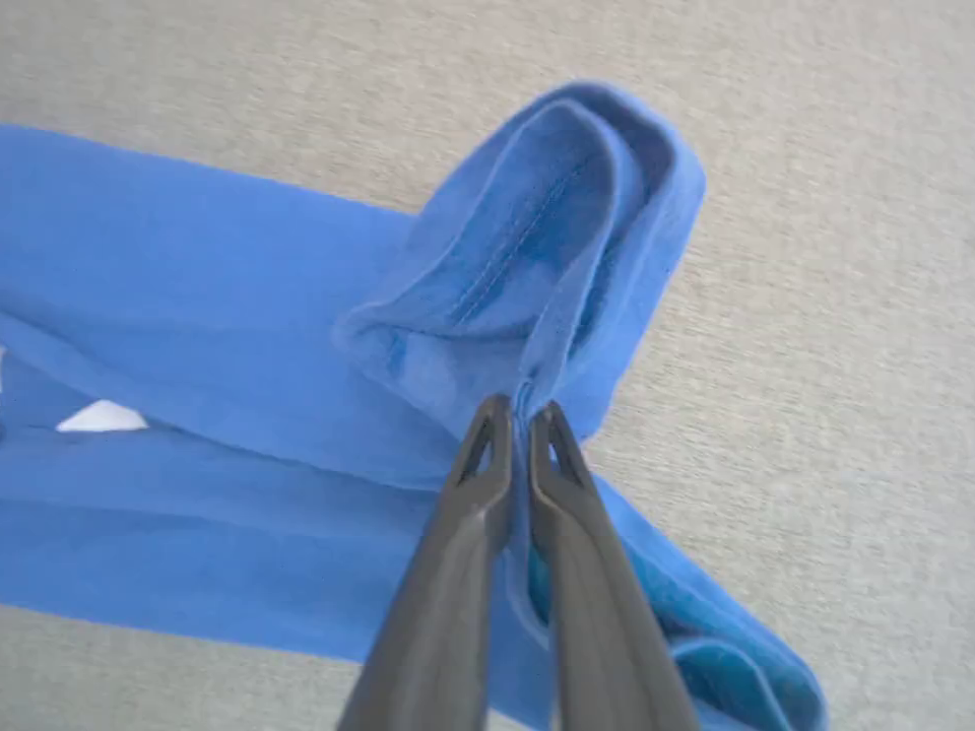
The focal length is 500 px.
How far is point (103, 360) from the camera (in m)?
0.163
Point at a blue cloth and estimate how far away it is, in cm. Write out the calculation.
Location: (303, 321)
Endpoints: (277, 183), (277, 647)
Span in the image = 647 - 183 = 464 px
Physical span ≈ 15.5 cm
Distance = focal length × physical span / span in the image = 500 × 15.5 / 464 = 16.7 cm
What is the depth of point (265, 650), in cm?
16.2
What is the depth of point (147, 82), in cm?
18.2
